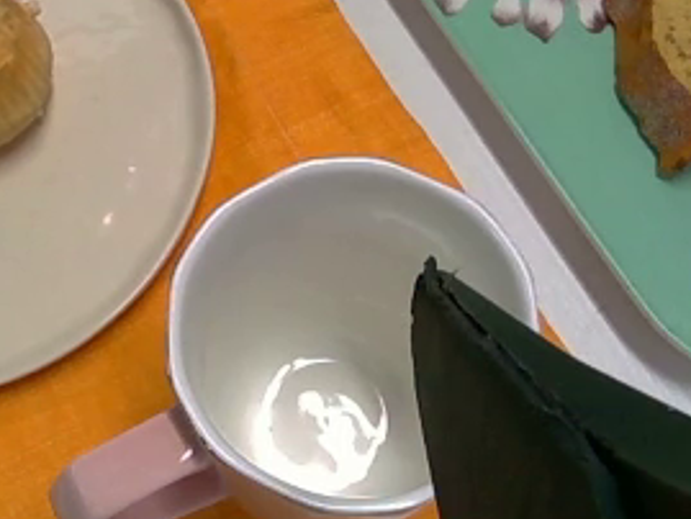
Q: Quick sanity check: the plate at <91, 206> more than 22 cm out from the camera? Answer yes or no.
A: Yes
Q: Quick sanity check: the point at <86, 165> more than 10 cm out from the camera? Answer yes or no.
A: Yes
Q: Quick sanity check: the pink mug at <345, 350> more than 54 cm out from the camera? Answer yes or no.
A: No
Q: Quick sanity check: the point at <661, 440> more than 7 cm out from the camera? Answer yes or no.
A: Yes
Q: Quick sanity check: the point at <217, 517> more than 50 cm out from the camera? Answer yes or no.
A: No
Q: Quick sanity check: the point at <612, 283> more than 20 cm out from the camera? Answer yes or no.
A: Yes
